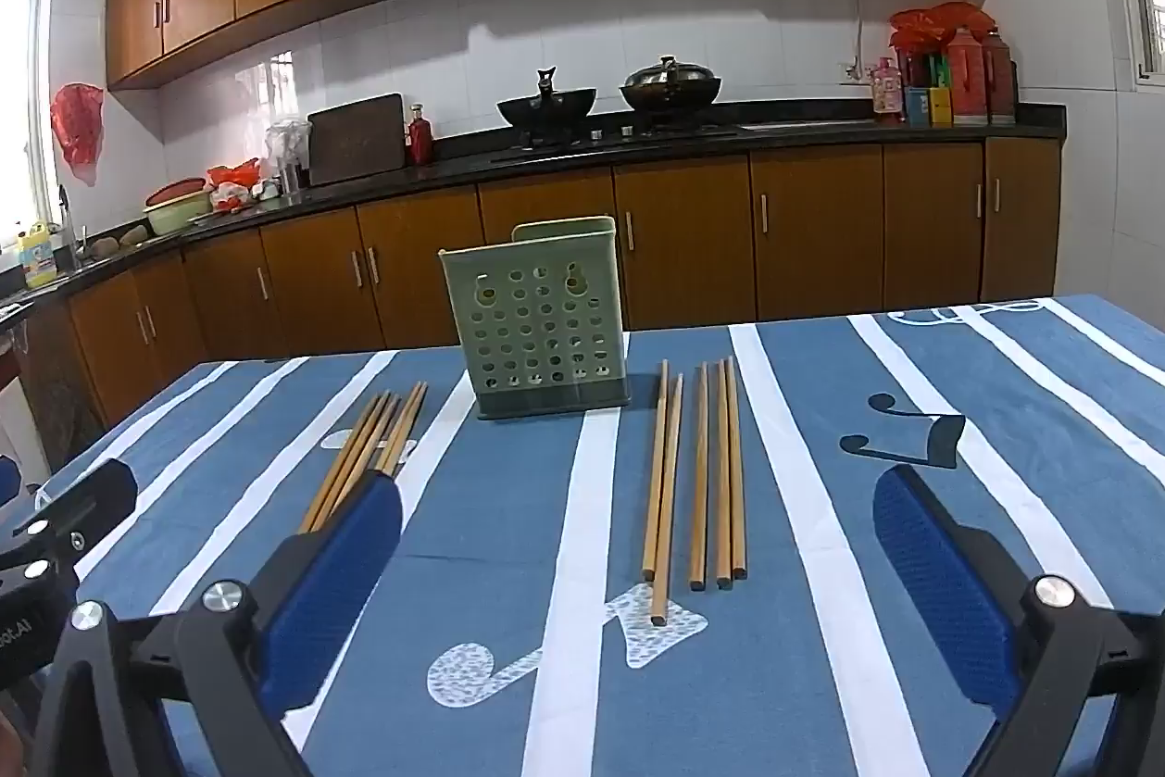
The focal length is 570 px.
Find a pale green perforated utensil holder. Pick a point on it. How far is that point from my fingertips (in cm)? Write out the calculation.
Where the fingertips would meet: pixel (644, 474), depth ≈ 12.9 cm
Pale green perforated utensil holder: pixel (542, 316), depth ≈ 42.9 cm
Forward = object depth − fingertip depth = 42.9 − 12.9 = 30.0 cm
Right of the fingertips ≈ -7.5 cm
Down from the fingertips ≈ -3.7 cm
Distance = √(forward² + right² + down²) = √(30.0² + (-7.5)² + (-3.7)²) = 31.1 cm
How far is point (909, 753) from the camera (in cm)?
15.6
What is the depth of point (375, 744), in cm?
17.6
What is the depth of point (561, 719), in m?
0.196
